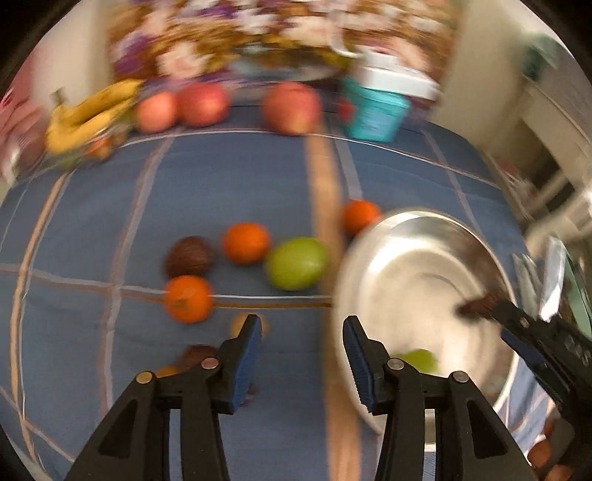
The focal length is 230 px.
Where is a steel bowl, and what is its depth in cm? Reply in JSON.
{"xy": [403, 276], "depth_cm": 20.2}
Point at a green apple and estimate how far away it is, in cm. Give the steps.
Location: (295, 266)
Endpoints: (267, 274), (326, 254)
Span in pixels = sqrt((326 - 267)^2 + (274 - 254)^2) = 62 px
True span: about 4.7 cm
Distance from the camera = focal length * true span / span in pixels = 230 * 4.7 / 62 = 17.4 cm
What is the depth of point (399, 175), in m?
0.261
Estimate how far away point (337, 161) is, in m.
0.252
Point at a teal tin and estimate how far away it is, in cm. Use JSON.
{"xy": [379, 114], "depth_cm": 25.1}
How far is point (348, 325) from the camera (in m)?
0.105
